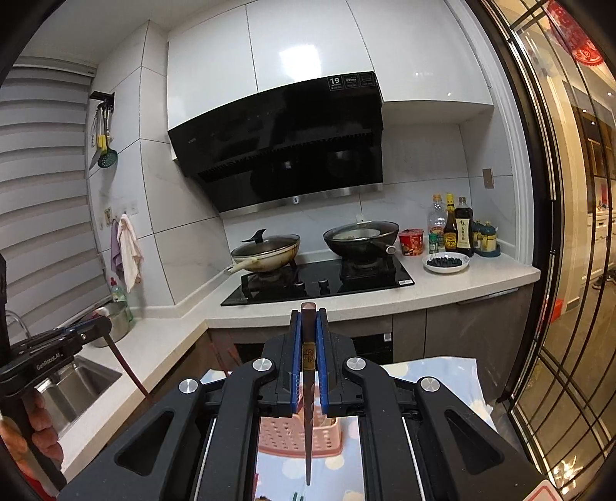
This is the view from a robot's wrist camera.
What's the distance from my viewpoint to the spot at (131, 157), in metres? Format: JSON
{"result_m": 0.70}
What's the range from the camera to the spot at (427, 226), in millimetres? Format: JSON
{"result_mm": 1180}
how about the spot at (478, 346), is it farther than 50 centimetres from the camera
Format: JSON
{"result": true}
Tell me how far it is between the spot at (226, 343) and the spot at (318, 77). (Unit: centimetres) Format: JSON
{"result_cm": 108}
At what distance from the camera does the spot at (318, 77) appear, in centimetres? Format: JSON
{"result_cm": 71}
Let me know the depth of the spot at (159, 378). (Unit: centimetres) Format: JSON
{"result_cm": 53}
